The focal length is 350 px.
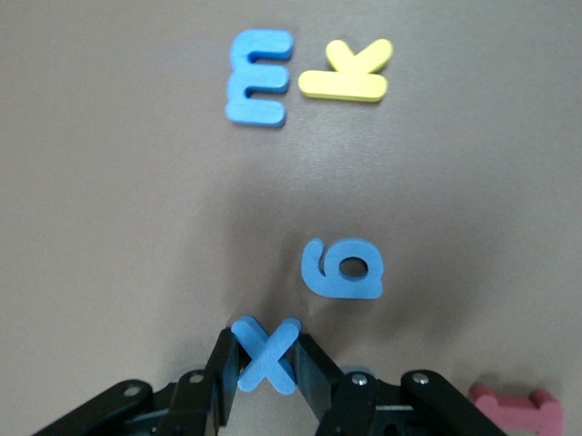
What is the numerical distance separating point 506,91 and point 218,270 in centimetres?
13.6

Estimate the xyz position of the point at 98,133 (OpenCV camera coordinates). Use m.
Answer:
(-0.087, -0.039, 0.156)

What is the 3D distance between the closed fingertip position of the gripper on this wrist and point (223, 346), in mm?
29

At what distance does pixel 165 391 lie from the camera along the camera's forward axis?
11.9cm

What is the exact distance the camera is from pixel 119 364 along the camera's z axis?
162mm

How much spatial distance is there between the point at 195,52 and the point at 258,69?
3.1 cm

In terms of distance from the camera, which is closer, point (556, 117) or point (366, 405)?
point (366, 405)

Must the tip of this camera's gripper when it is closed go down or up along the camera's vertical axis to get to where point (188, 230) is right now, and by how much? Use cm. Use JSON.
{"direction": "up", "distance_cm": 5.5}

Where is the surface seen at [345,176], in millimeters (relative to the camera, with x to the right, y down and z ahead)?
(21, -17, 144)

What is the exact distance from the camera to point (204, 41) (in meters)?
0.15

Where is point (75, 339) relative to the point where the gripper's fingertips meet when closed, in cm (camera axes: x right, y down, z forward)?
(-9.2, -0.3, 0.1)

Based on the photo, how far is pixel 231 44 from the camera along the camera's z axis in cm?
14.6

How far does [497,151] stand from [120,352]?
0.605 feet

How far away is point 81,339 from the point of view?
164 mm

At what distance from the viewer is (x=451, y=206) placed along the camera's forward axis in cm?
13.9

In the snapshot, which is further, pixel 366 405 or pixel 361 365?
pixel 361 365

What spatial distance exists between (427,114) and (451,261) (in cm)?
5.9

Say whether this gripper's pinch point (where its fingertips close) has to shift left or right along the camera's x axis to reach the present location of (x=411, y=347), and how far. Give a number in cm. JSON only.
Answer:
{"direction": "right", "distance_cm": 6.0}

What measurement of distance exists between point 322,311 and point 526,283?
82mm

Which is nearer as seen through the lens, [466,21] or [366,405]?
[366,405]

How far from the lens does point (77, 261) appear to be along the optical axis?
162mm

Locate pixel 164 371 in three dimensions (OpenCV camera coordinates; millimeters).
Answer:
(-59, 69, 160)

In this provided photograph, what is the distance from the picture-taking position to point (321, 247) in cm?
14.0

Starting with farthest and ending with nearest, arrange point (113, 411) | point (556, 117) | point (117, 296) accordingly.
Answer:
1. point (117, 296)
2. point (556, 117)
3. point (113, 411)

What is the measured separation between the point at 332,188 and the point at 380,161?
2.2cm

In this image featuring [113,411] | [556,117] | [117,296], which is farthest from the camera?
[117,296]

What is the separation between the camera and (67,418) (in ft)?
0.32
